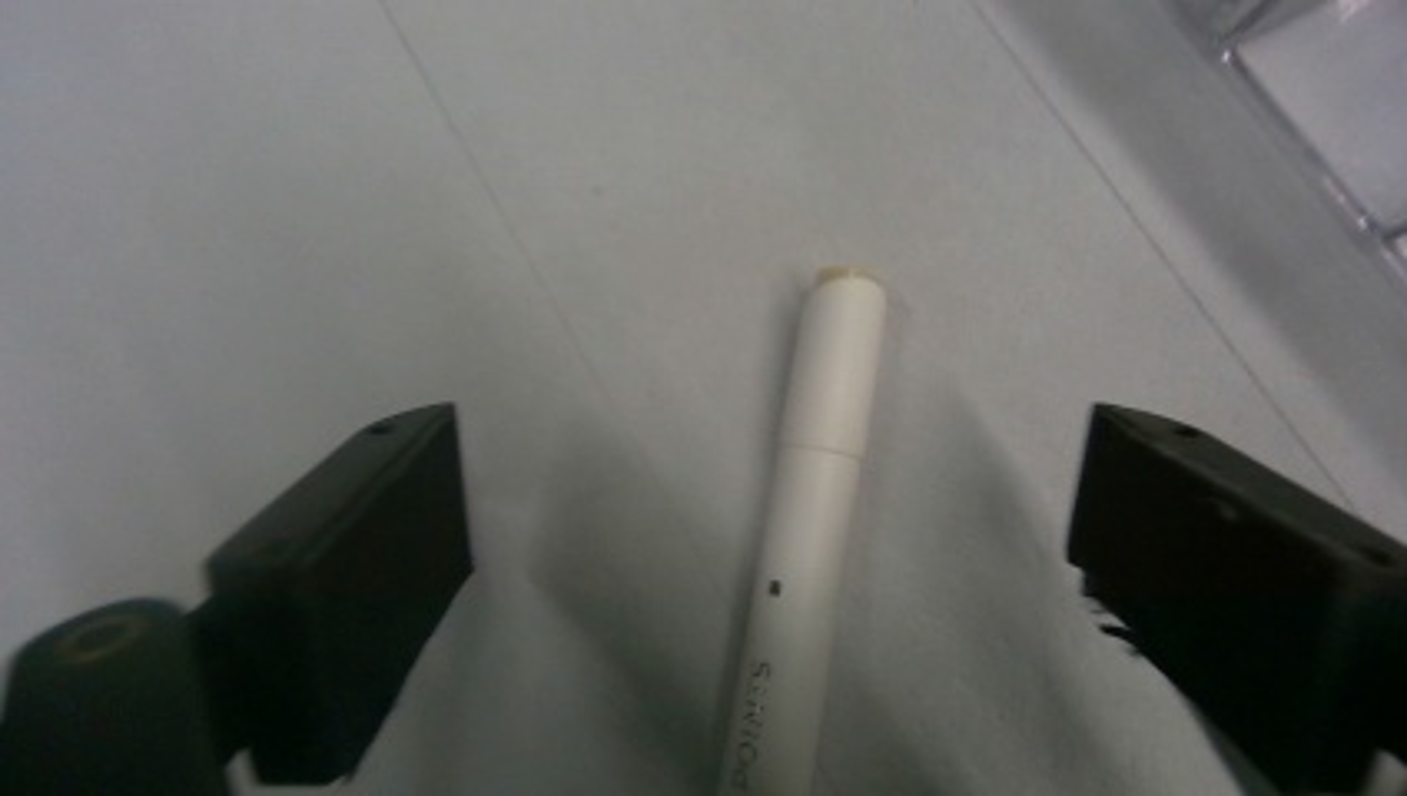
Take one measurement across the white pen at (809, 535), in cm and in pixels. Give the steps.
True size ≈ 1.2 cm
Opposite edges: (763, 528), (848, 542)
Size in the image = √((848 - 763)² + (542 - 528)²) = 86 px
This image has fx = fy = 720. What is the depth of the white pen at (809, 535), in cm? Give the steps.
Distance from the camera = focal length × true size / size in the image = 720 × 1.2 / 86 = 10.0 cm
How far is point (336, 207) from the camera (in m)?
0.125
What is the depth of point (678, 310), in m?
0.121
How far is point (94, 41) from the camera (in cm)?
13.1
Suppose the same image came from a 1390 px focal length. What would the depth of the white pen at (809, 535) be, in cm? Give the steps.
Distance from the camera = focal length × true size / size in the image = 1390 × 1.2 / 86 = 19.4 cm
